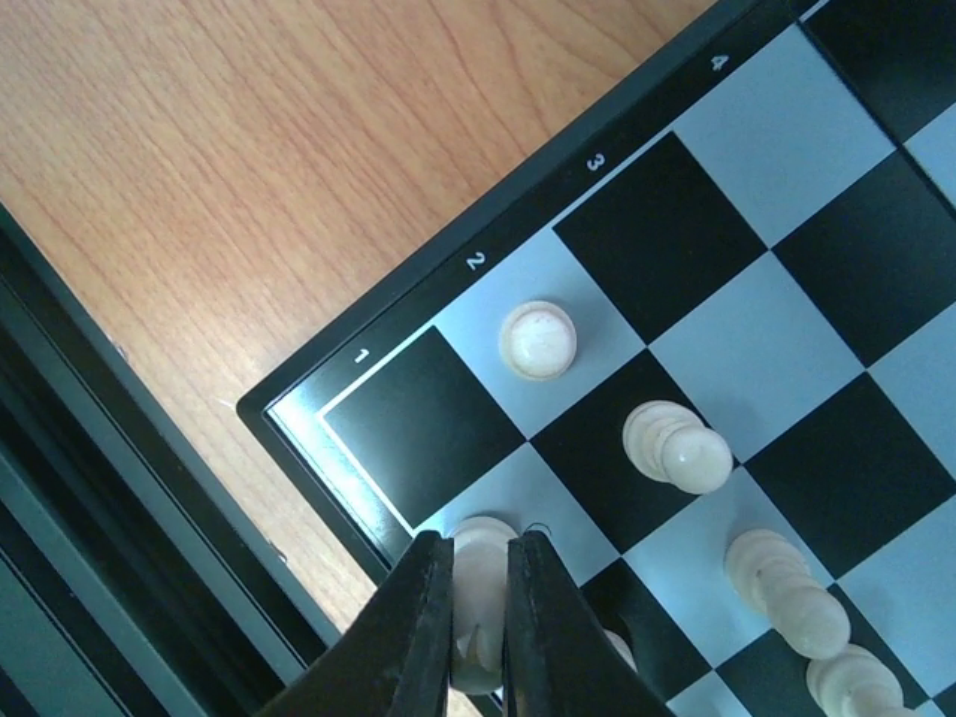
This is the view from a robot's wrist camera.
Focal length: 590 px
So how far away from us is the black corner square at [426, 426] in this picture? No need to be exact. Approx. 13 cm
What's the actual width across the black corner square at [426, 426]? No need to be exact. Approx. 3 cm
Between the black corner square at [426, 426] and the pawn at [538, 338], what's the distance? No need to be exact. Approx. 4 cm
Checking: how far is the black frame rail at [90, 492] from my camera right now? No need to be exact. Approx. 16 cm
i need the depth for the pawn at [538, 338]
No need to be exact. Approx. 10 cm
